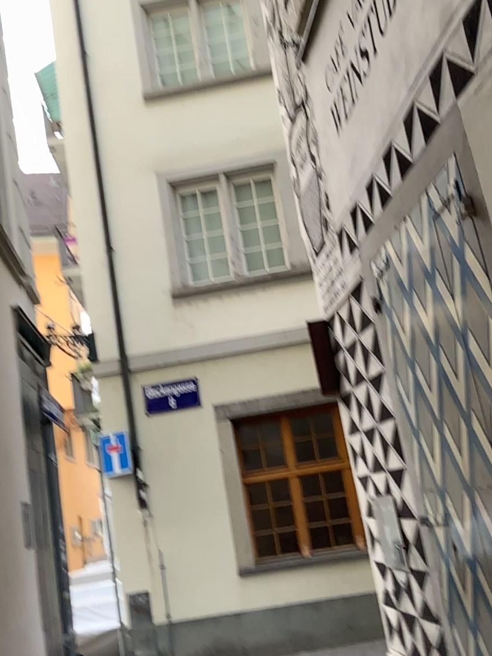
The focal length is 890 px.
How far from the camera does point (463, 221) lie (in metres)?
3.30

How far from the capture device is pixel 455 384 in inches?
145

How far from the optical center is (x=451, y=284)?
3554 millimetres

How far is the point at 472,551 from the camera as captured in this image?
12.5 ft

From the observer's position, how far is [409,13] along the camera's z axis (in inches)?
137

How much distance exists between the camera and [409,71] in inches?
139

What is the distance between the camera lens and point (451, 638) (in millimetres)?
4248
